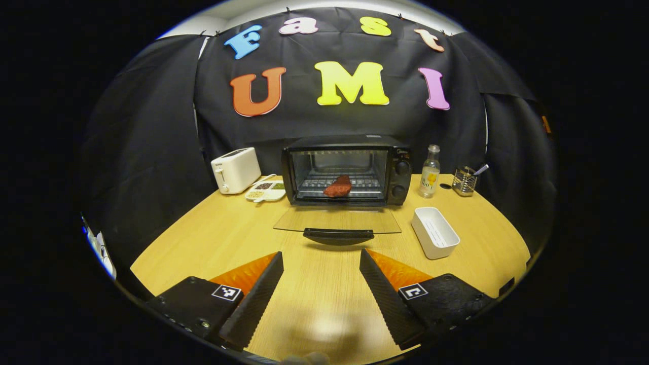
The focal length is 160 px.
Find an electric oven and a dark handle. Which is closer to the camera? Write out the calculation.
Electric oven: at (347, 170), depth ≈ 58.1 cm
Dark handle: at (338, 236), depth ≈ 28.9 cm
Compare the depths: 28.9 < 58.1
Closer: dark handle
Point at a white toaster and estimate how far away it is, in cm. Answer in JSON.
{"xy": [236, 170], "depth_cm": 53.6}
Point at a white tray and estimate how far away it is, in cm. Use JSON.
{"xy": [435, 231], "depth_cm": 29.3}
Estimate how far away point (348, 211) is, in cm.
42.8
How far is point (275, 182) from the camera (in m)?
0.611
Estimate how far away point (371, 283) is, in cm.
10.3
